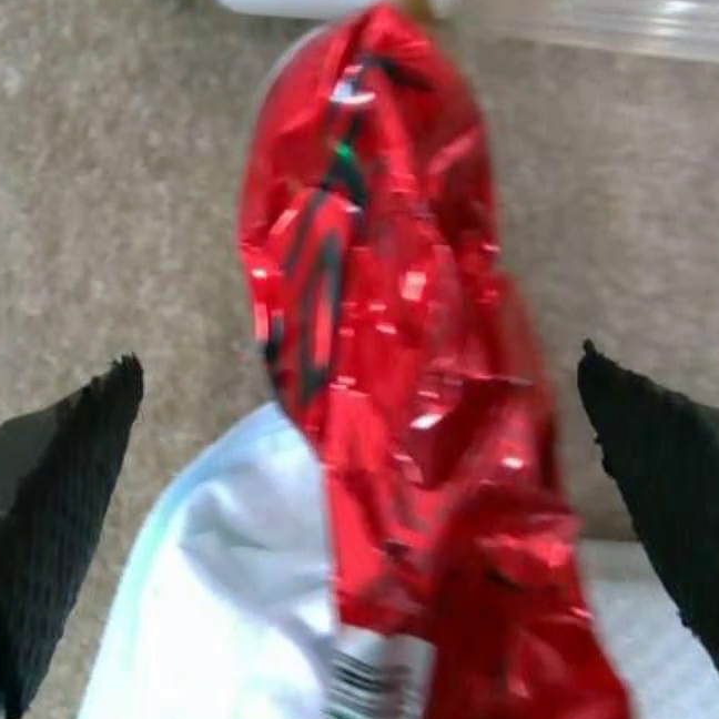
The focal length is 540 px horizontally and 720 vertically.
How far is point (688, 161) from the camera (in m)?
0.119
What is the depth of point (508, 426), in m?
0.083
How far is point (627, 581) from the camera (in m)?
0.118
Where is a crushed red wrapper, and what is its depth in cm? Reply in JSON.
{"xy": [395, 332], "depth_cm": 8.8}
